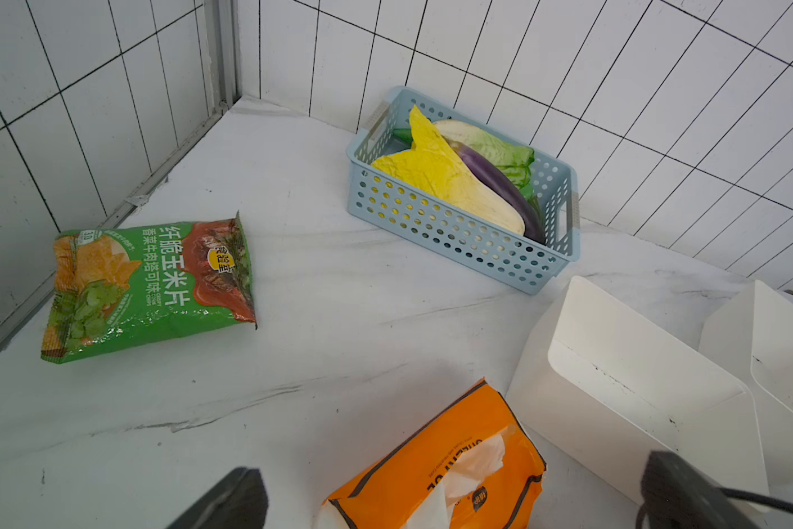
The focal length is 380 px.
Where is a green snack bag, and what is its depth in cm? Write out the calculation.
Pixel: (148, 283)
Edges: (138, 227), (148, 342)
Span in pixels = sqrt((148 - 138)**2 + (342 - 227)**2) = 115 px
Real span ~ 9.9 cm
Depth = focal length * real span / span in pixels = 380 * 9.9 / 115 = 32.7 cm
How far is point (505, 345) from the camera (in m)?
0.435
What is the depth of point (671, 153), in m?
0.599
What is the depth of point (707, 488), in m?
0.077
